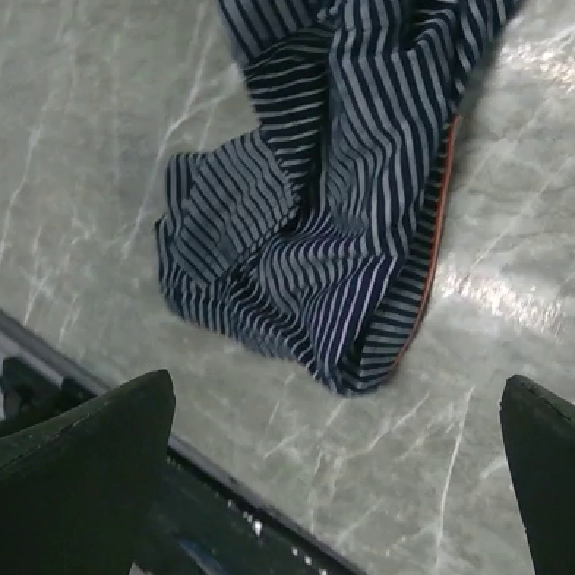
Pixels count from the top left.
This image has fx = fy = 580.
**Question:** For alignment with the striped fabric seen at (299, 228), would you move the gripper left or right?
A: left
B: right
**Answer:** A

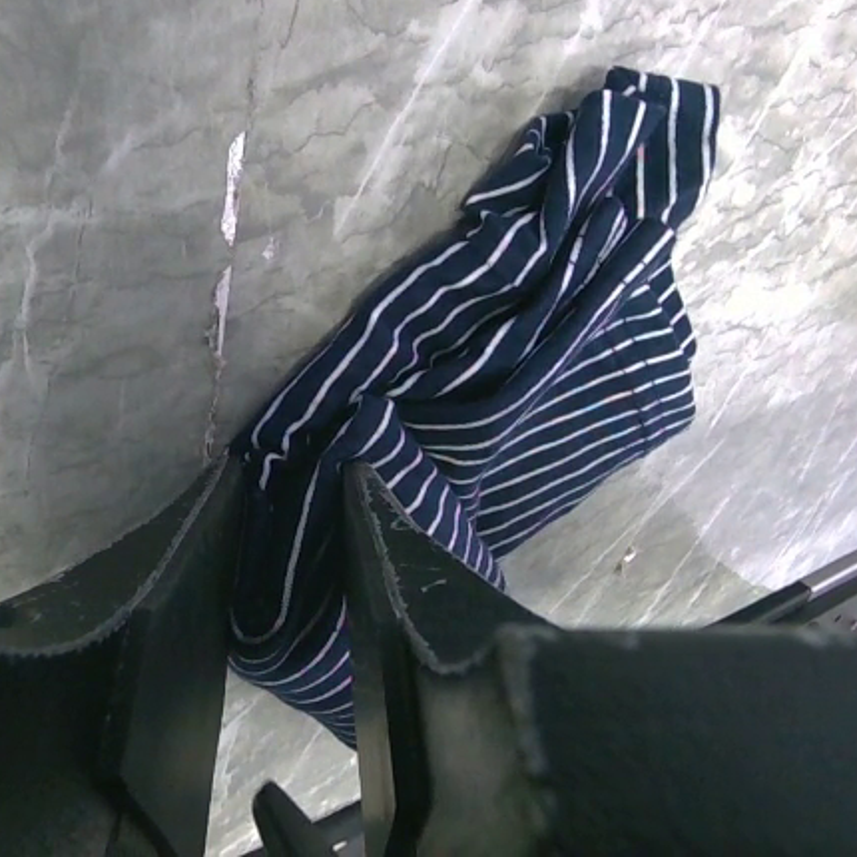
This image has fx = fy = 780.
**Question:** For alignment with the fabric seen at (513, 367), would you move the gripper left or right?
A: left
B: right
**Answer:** B

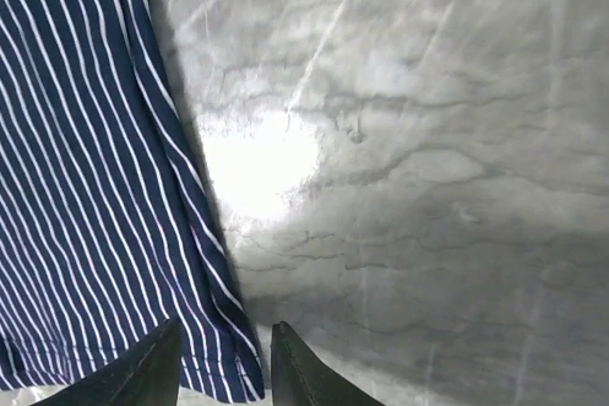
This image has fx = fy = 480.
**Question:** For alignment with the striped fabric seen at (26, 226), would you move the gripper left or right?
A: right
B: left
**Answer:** B

